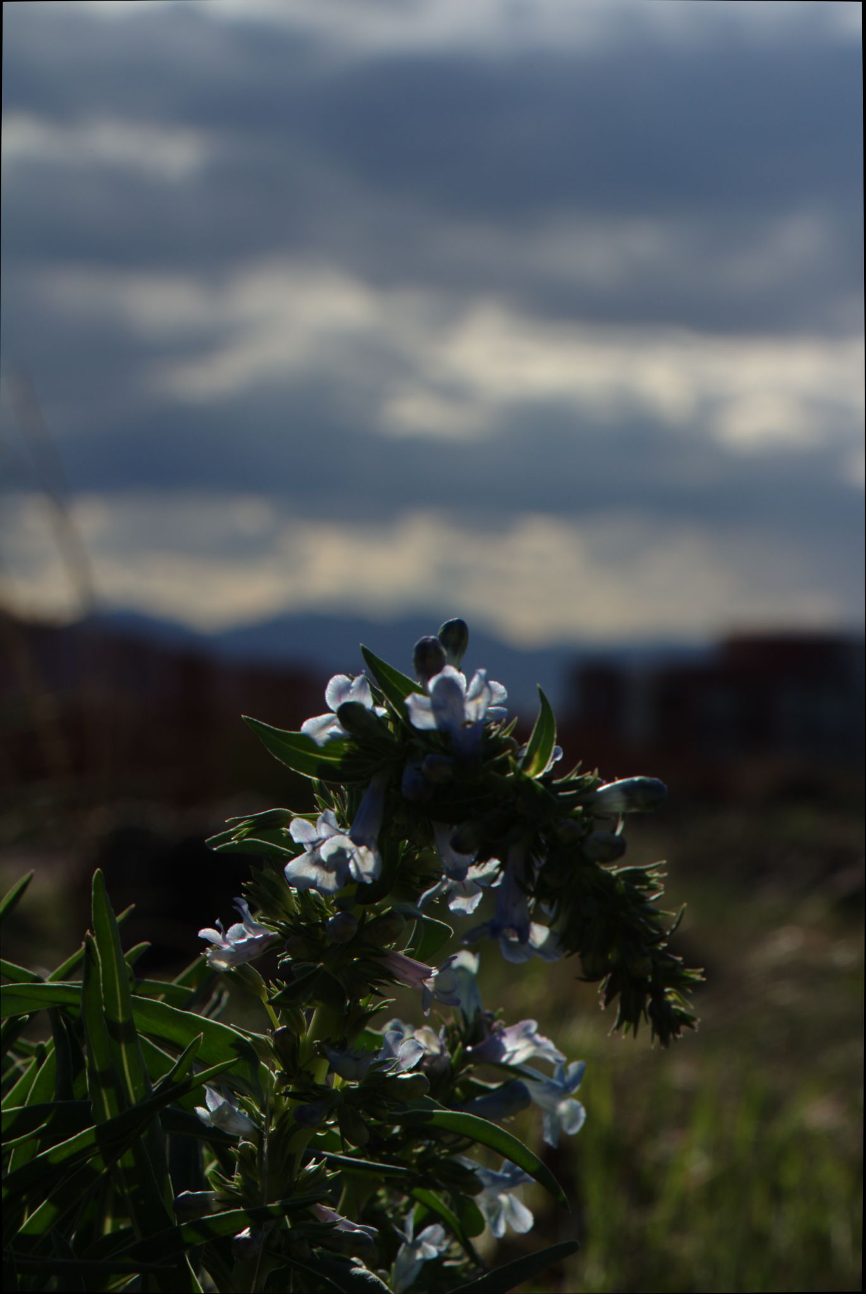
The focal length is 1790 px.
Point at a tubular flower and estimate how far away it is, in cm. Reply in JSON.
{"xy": [339, 845], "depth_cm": 34.9}
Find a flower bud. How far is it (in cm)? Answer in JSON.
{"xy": [629, 796], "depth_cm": 35.0}
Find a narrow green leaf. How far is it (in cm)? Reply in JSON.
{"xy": [213, 1228], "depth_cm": 34.9}
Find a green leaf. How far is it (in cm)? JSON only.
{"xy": [129, 1073], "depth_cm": 36.6}
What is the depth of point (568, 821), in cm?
34.2
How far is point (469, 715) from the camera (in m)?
0.352
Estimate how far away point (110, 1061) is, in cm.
36.4
